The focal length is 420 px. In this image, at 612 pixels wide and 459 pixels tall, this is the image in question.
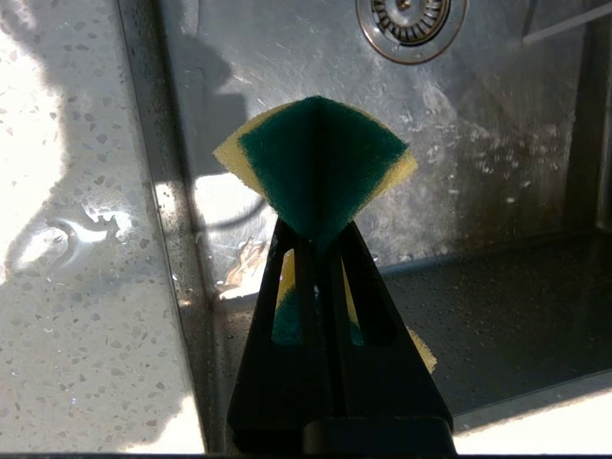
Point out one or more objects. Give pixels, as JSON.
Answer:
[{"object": "sponge", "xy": [318, 159]}]

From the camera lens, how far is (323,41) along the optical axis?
398mm

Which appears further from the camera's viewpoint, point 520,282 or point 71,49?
point 520,282

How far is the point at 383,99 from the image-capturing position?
42.5cm

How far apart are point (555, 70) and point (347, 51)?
0.809ft

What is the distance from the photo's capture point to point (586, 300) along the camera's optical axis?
1.236 ft

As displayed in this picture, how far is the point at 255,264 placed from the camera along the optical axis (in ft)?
1.34

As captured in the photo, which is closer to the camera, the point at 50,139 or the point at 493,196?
the point at 50,139

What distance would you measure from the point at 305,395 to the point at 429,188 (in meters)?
0.41

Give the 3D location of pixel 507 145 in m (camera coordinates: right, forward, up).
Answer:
(0.222, 0.475, 0.093)

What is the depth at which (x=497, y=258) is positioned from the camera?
0.47 m

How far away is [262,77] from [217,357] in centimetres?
25.3

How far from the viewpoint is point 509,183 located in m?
0.48

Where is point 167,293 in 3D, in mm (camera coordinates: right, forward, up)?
(-60, 175, -27)

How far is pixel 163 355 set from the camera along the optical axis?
178mm

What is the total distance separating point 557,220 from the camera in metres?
0.51

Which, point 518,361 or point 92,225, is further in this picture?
point 518,361
